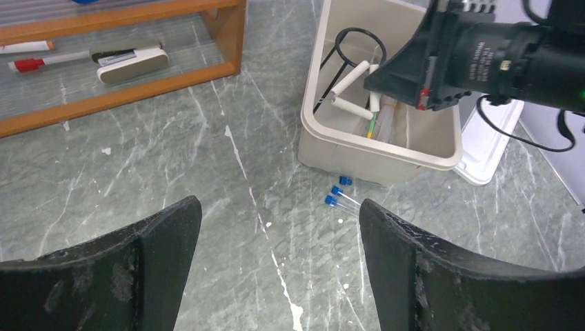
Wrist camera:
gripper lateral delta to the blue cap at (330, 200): 2.5 in to the right
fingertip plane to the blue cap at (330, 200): 6.9 in
